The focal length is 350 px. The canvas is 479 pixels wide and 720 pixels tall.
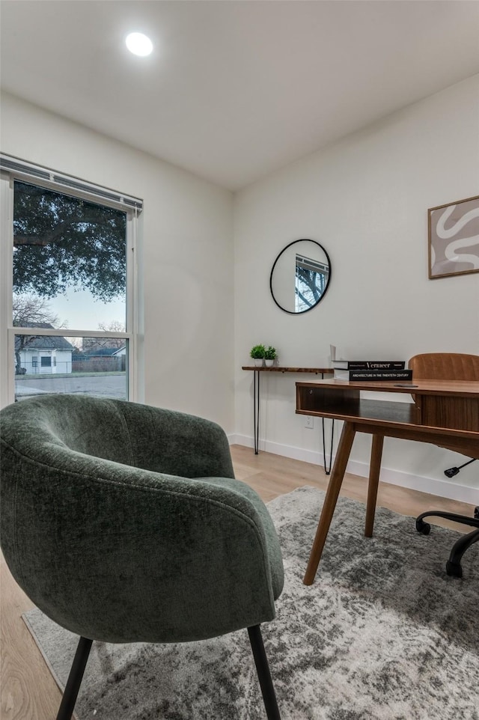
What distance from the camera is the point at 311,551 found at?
1354 millimetres

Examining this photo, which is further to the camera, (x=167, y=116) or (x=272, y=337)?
(x=272, y=337)

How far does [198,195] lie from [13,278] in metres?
1.76

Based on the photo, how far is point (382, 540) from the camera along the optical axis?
1.62m

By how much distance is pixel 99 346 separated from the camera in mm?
2688

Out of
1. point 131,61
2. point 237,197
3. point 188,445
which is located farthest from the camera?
point 237,197

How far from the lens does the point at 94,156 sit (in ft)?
8.39

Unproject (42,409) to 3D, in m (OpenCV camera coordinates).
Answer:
(-0.47, 0.12, 0.83)

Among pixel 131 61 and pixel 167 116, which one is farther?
pixel 167 116

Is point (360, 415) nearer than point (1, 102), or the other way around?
point (360, 415)

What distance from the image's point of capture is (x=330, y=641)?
3.46 feet

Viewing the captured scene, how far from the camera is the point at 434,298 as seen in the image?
7.27 feet

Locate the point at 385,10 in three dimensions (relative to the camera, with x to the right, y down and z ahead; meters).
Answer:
(0.70, -1.69, 1.67)

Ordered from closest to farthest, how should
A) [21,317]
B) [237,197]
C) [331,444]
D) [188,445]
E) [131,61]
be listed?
[188,445] → [131,61] → [21,317] → [331,444] → [237,197]

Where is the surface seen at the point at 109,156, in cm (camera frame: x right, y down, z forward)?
(-99, -155, 264)

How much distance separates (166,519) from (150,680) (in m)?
0.69

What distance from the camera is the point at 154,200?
9.51 ft

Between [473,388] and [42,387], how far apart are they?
2472 mm

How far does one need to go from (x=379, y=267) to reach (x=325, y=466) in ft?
5.00

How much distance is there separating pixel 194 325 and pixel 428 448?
82.0 inches

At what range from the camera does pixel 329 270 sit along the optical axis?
9.04 ft

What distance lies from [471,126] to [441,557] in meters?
2.38

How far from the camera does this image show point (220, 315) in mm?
3385
